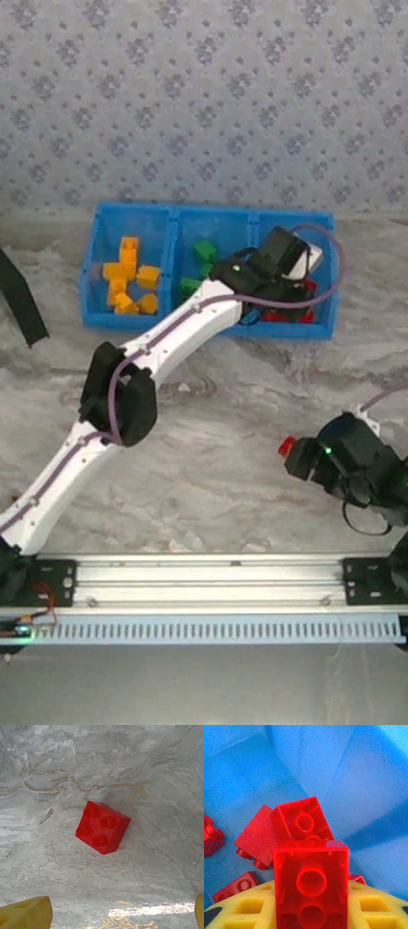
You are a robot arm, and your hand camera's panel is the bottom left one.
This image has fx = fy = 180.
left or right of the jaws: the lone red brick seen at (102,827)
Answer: Left
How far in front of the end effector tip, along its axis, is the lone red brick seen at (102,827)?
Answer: About 52 millimeters
